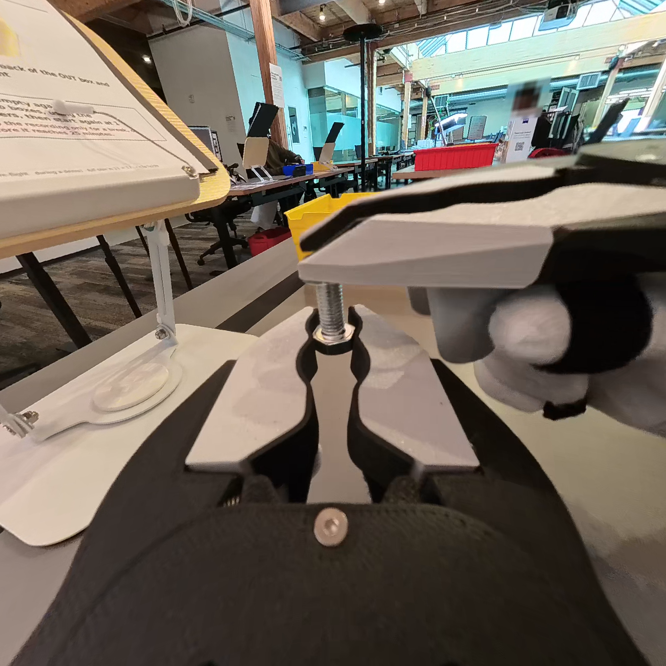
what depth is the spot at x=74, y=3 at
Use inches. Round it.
Approximately 159 inches.

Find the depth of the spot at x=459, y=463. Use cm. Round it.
The camera is 6 centimetres from the spot at x=459, y=463.

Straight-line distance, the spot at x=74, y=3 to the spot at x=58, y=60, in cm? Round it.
Looks like 692 centimetres.

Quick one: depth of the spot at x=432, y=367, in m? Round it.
0.09 metres or so.

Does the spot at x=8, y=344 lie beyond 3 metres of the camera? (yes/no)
No.

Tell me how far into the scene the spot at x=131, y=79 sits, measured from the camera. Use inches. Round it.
The camera is 11 inches from the spot at x=131, y=79.

